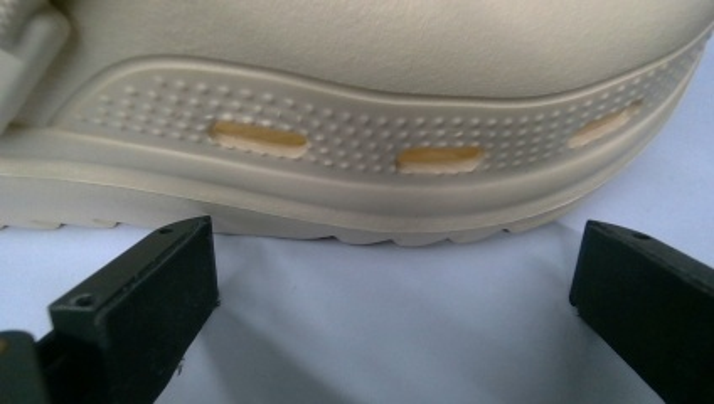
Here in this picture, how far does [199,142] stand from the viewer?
0.089 metres

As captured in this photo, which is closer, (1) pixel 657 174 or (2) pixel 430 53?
(2) pixel 430 53

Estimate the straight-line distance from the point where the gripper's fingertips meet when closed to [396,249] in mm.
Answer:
18

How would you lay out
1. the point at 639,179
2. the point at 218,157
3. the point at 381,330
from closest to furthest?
the point at 218,157 → the point at 381,330 → the point at 639,179

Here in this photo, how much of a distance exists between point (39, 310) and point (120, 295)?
9.0 centimetres

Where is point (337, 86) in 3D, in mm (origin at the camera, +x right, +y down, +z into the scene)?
(-4, -23, 73)

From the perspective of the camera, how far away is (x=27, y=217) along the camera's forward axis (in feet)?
0.400

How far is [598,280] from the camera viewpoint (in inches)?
3.25

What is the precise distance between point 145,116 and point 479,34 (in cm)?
7.3

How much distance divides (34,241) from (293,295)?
95 millimetres

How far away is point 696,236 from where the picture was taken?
13.0 cm

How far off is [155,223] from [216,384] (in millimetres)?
51

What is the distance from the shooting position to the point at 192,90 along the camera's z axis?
75mm

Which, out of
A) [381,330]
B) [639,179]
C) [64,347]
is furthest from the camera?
[639,179]

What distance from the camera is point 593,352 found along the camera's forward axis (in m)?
0.111

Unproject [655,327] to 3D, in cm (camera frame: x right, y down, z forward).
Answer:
(5.7, 2.4, 7.0)

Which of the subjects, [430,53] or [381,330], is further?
[381,330]

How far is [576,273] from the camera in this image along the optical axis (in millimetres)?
89

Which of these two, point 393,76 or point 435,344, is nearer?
point 393,76

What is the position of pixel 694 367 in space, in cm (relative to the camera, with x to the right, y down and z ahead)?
(5.9, 2.9, 6.3)

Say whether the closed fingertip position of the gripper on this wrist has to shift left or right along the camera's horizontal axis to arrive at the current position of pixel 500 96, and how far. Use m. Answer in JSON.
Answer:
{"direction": "right", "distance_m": 0.021}

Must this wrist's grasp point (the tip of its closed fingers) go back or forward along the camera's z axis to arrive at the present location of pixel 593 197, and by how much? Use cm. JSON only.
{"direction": "forward", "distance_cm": 2.5}

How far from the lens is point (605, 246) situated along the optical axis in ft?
0.262

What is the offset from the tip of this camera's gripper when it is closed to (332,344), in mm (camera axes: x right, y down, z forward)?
(-16, 37, 0)

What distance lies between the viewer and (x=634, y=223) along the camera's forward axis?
13.3 centimetres

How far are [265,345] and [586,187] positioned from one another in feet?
0.370

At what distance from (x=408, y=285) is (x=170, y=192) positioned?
78 mm
